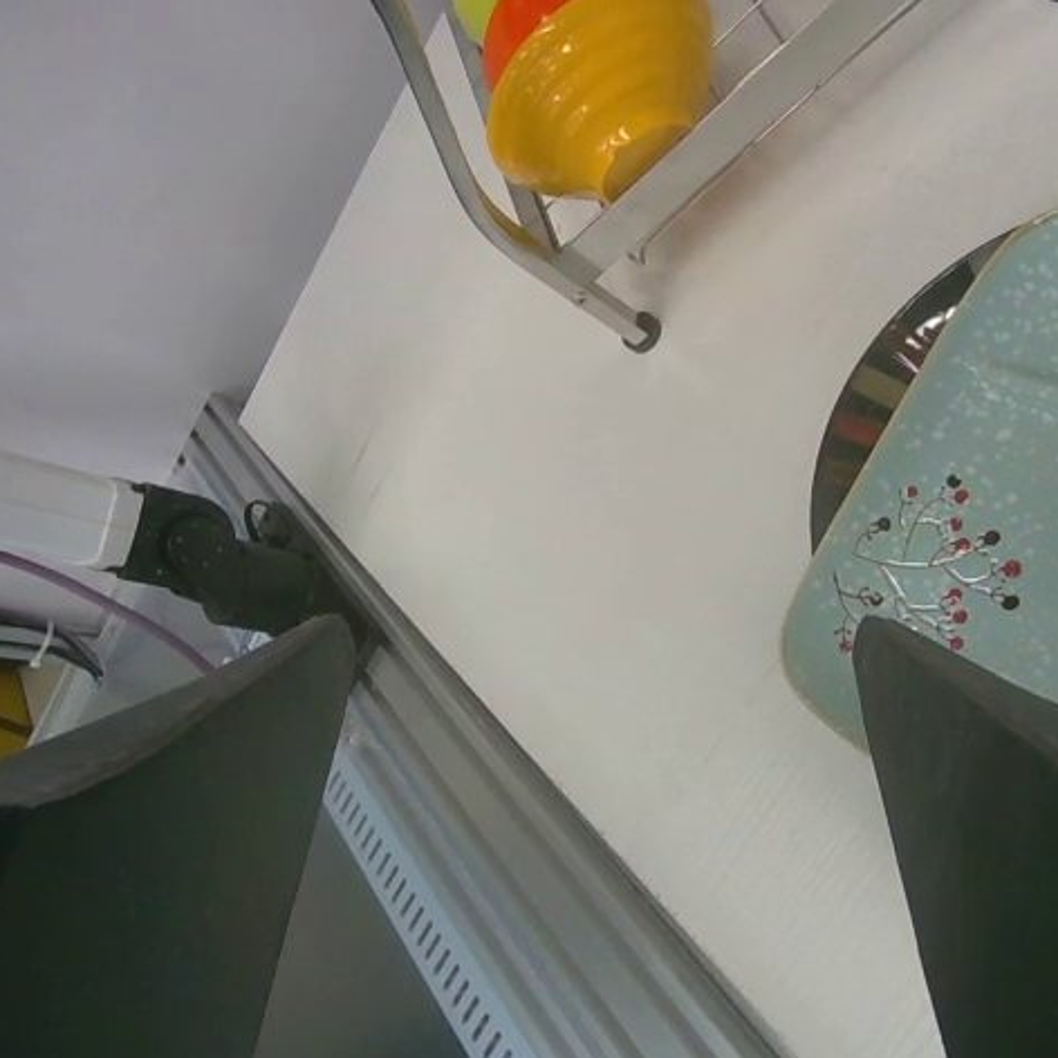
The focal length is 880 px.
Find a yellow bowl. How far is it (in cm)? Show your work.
Location: (604, 90)
Endpoints: (494, 99), (707, 99)
Size in the image = 707 − 494 = 213 px
True size ≈ 10.1 cm
Distance from the camera = focal length × true size / size in the image = 880 × 10.1 / 213 = 41.7 cm
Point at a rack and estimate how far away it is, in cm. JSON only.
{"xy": [803, 57], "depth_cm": 39.5}
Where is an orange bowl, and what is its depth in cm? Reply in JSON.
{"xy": [503, 34], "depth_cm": 42.2}
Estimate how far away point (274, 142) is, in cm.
76.9
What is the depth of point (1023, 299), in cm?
32.6
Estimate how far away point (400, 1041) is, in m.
0.507
